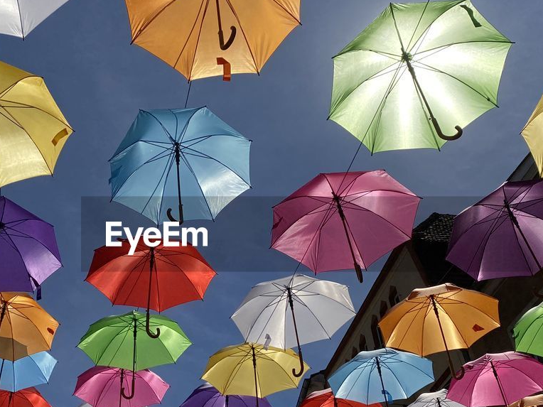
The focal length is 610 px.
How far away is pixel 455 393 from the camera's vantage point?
36.0ft

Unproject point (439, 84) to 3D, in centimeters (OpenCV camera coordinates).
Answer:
(216, -154, 824)

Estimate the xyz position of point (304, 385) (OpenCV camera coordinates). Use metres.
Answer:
(1.51, 8.43, 28.08)

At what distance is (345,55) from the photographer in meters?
8.00

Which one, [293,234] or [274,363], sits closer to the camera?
[293,234]

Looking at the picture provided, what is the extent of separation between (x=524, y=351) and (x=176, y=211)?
21.3 ft

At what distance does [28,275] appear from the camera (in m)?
9.18

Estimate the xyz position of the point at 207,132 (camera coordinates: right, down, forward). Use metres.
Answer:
(-0.95, -1.04, 8.94)

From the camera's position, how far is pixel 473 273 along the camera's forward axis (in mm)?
9816

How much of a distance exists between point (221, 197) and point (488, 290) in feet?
30.2

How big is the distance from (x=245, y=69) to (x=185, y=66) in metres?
0.77

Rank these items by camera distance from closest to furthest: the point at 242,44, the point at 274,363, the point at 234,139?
the point at 242,44
the point at 234,139
the point at 274,363

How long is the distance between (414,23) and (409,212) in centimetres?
284

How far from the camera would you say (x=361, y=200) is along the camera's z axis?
927cm

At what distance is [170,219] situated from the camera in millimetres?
8615

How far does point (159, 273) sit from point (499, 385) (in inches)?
246

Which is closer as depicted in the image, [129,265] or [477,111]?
[477,111]

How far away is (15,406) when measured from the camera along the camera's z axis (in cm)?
1136

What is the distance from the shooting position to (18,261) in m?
9.17

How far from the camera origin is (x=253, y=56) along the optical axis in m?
7.78

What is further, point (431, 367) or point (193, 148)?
point (431, 367)

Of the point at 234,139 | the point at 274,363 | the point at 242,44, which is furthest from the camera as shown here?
the point at 274,363

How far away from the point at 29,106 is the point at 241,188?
132 inches
